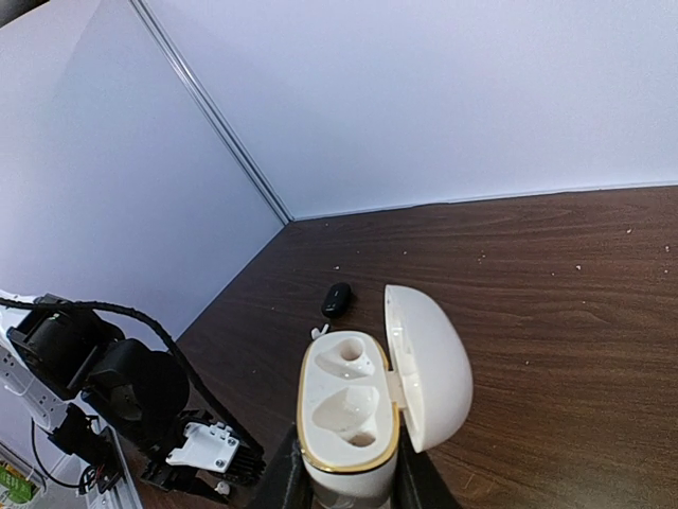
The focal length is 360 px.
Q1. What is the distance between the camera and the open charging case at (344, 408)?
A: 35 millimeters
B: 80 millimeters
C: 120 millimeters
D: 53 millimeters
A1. B

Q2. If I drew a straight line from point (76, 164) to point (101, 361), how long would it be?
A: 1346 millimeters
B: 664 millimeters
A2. B

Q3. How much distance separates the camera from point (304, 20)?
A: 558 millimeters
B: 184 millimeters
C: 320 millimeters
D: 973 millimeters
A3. A

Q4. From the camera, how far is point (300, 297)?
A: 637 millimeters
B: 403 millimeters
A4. A

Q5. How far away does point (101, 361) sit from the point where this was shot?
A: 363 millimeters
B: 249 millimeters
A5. B

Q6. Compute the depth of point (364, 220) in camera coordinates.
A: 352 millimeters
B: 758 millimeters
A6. B

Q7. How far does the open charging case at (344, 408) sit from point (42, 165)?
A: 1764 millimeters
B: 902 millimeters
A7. B

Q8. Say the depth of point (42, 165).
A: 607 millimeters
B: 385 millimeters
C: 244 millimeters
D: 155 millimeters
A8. A

